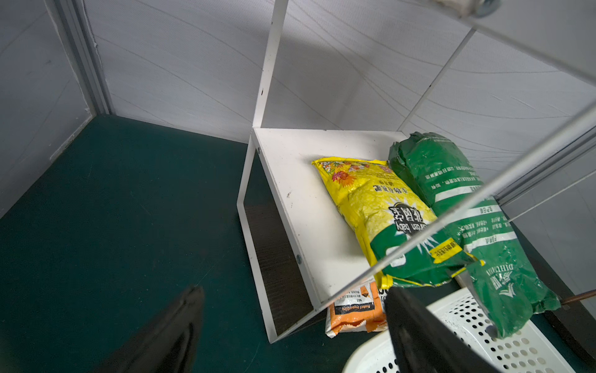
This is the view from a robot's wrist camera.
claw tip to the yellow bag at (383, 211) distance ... 114mm.
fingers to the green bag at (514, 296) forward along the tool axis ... 68mm.
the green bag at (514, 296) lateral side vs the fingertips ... Right.
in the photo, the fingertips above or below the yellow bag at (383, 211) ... Below.
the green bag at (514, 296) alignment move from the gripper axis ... Right by 209mm; down by 94mm.
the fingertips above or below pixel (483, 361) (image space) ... Above.
